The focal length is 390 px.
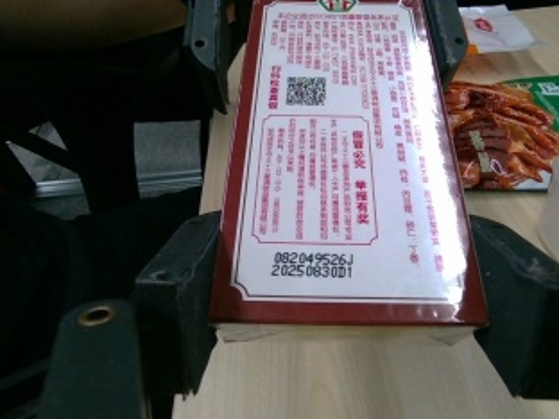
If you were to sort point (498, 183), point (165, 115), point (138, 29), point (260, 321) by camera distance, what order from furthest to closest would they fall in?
1. point (165, 115)
2. point (138, 29)
3. point (498, 183)
4. point (260, 321)

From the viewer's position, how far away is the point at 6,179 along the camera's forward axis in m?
1.263

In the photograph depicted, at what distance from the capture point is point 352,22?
112mm

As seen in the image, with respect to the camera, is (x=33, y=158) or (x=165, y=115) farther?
(x=33, y=158)

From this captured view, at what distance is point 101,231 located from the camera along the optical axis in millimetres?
359

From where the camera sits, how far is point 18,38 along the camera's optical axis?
339 mm

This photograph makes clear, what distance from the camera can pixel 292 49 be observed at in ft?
0.347

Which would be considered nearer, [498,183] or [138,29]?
[498,183]

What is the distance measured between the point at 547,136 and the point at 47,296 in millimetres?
371

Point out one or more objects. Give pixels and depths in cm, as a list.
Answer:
- box (344,147): 8.9 cm

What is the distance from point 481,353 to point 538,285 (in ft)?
0.490

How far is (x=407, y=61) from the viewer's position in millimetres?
102

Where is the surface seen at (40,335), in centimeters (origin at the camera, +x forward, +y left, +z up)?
(24.6, 14.6, -7.8)

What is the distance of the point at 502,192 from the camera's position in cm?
26.0

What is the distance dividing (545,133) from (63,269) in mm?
372

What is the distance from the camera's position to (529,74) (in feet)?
1.214

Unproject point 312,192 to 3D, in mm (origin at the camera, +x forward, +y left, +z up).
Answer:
(83, -7, 4)

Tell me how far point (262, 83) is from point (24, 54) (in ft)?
1.255
